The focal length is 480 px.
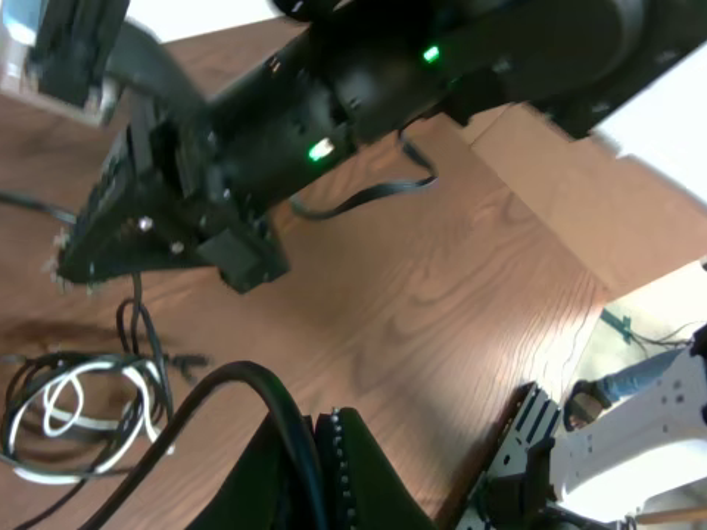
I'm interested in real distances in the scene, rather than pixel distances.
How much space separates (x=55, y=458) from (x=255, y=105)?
0.380 m

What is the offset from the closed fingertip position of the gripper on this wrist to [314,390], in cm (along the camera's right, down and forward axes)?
(-3.7, 11.1, 45.4)

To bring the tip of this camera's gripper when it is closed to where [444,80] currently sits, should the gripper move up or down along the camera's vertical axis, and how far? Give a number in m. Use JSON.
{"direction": "up", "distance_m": 0.101}

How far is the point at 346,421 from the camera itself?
3.32 inches

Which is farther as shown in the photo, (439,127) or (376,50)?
(439,127)

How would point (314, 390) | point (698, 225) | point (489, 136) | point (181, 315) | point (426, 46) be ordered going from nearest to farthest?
1. point (426, 46)
2. point (181, 315)
3. point (314, 390)
4. point (698, 225)
5. point (489, 136)

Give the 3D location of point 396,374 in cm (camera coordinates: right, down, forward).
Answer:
(5.4, 14.0, 61.7)

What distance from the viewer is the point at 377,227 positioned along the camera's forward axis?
0.732 metres

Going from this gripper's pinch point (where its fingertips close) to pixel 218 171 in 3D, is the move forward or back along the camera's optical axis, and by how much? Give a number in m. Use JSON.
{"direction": "forward", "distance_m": 0.097}

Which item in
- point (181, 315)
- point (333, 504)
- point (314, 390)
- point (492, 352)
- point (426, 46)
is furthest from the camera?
point (492, 352)

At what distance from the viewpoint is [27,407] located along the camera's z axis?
39.2 centimetres

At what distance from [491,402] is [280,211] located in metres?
0.390

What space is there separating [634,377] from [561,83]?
2.033m

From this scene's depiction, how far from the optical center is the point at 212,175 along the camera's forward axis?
18.5 cm

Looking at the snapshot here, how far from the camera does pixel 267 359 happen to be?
538mm

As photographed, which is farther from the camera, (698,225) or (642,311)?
(642,311)

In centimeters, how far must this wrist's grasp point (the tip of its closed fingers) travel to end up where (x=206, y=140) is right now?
13.8

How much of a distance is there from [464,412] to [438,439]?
6.2 centimetres

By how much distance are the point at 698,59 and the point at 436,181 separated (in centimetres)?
71.1

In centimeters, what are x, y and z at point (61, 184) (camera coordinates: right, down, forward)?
(-33.3, -9.1, 51.5)

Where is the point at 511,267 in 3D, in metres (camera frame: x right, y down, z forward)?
(0.268, 0.004, 0.843)

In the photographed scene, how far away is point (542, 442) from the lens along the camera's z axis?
0.484 metres

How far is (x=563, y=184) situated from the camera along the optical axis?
90.5 cm

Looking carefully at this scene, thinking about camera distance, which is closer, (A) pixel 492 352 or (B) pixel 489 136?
(A) pixel 492 352

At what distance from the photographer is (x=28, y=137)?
1.714ft

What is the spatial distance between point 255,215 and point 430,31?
97 millimetres

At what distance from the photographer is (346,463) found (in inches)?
2.77
